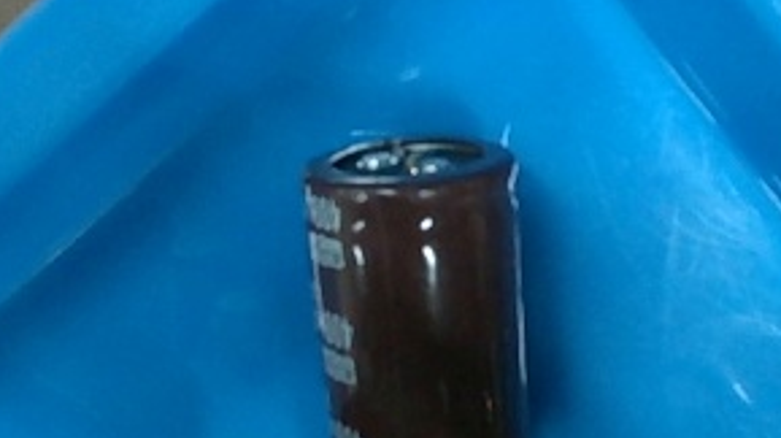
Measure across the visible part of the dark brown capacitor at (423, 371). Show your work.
Actual size ≈ 2.7 cm
Edges: (326, 375), (523, 367)
Size in the image = sqrt((523 - 326)^2 + (375 - 367)^2) = 197 px
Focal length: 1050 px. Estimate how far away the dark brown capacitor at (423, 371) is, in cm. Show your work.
Depth = focal length * actual size / size in the image = 1050 * 2.7 / 197 = 14.4 cm
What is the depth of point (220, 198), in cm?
16.0
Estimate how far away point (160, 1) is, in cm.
12.4
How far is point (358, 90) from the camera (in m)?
0.16
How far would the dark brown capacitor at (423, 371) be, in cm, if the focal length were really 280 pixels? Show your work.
Depth = focal length * actual size / size in the image = 280 * 2.7 / 197 = 3.8 cm
